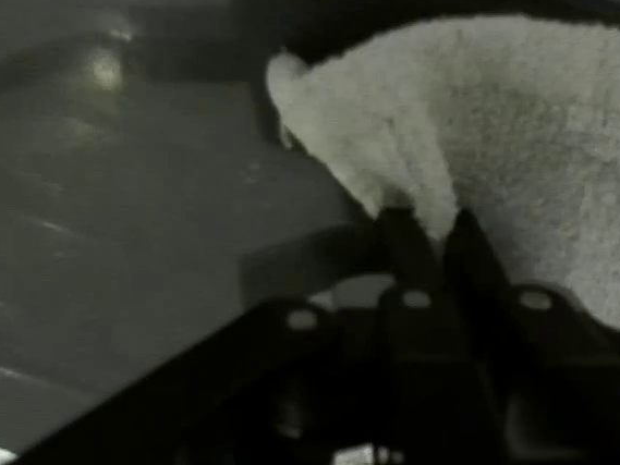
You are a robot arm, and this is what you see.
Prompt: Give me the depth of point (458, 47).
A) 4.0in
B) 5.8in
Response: B) 5.8in

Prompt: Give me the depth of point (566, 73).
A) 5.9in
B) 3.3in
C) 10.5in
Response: A) 5.9in

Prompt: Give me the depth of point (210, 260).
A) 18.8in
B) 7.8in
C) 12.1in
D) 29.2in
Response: B) 7.8in

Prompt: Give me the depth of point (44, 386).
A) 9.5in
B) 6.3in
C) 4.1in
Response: A) 9.5in

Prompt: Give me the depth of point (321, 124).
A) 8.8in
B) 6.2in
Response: B) 6.2in

